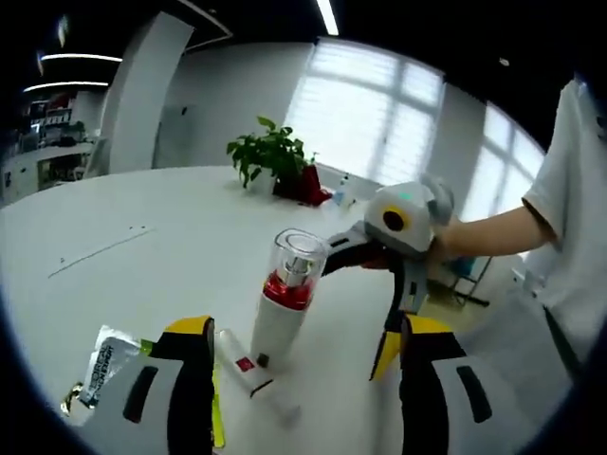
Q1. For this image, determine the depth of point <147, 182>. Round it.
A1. I'd say 61 cm.

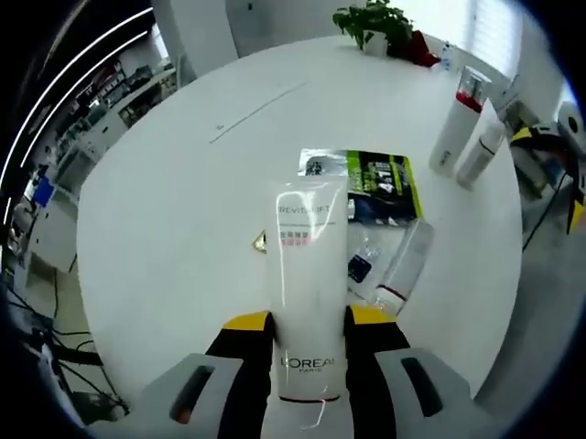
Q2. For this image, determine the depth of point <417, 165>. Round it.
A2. I'd say 24 cm.

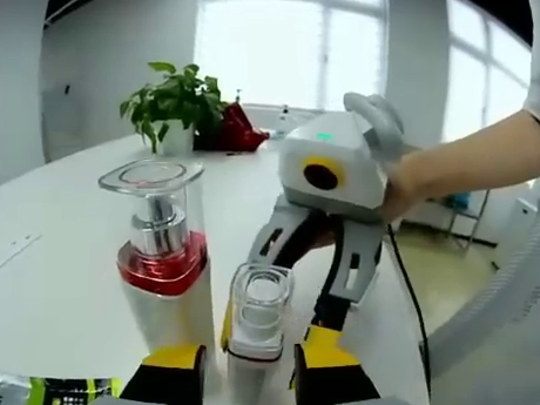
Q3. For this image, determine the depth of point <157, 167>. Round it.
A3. I'd say 10 cm.

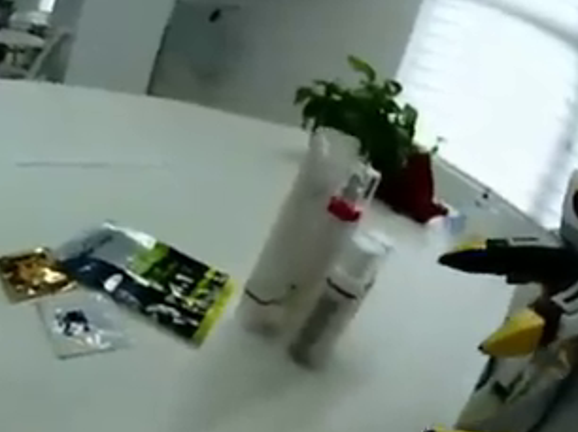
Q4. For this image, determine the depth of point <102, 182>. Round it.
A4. I'd say 50 cm.

